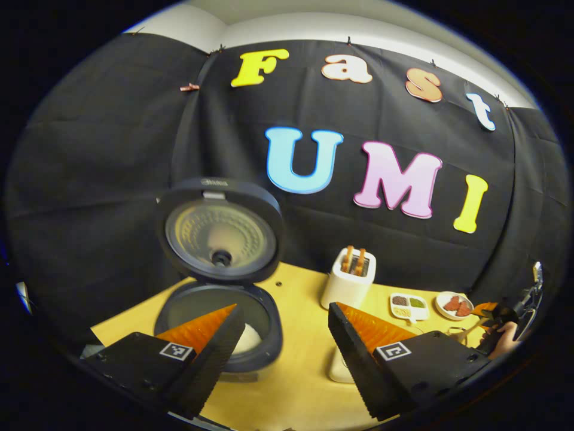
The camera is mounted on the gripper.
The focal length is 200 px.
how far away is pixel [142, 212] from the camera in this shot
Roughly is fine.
71 cm.

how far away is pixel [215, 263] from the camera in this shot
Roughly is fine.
34 cm.

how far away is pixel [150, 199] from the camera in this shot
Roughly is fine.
75 cm.

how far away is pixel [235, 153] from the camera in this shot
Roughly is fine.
83 cm.

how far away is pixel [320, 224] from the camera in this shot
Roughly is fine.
78 cm.

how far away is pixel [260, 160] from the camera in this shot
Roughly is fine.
81 cm.

